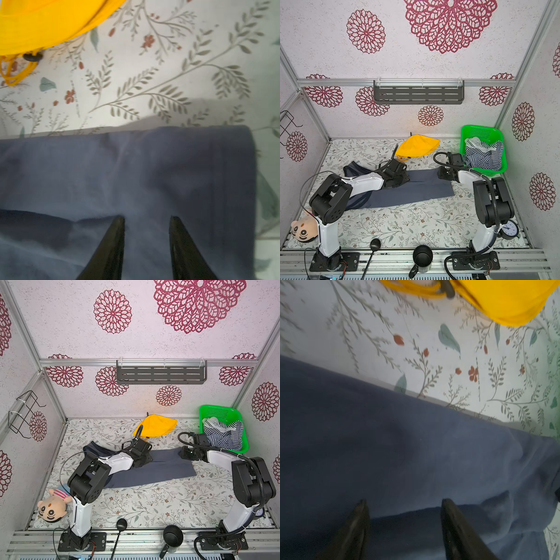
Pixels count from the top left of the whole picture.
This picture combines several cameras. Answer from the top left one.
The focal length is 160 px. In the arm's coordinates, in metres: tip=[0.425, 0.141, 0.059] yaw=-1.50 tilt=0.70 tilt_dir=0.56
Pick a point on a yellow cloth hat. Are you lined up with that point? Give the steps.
Yellow cloth hat: at (46, 21)
Where the gripper would land if lowered vertically: (166, 207)
Gap right in the picture ≈ -0.141 m
Gap up in the picture ≈ 0.192 m
Picture right, in the arm's axes = (cos(yaw), sin(yaw)) = (cos(-1.50), sin(-1.50)) = (0.071, -0.997)
Picture up, in the arm's axes = (-sin(yaw), cos(yaw)) = (0.997, 0.071)
Move = gap right × picture right + gap up × picture up = -0.141 × (0.071, -0.997) + 0.192 × (0.997, 0.071) = (0.181, 0.154) m
New position = tip + move = (0.425, 0.141) + (0.181, 0.154) = (0.606, 0.295) m
Length of the move = √(0.181² + 0.154²) = 0.238 m
Lined up (within 0.02 m)? 0.238 ≥ 0.02, so no
